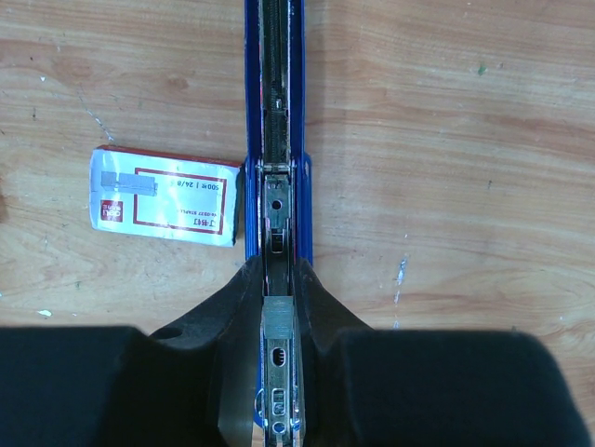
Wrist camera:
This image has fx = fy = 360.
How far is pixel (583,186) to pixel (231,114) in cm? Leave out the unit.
17.9

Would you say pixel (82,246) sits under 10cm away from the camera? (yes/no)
No.

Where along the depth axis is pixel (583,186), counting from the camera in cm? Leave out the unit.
18.0

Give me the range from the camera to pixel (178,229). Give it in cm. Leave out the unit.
17.2

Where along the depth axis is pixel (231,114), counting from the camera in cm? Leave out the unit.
17.3

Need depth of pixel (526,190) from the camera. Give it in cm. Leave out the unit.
18.0

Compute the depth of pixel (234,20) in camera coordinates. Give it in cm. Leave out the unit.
16.4

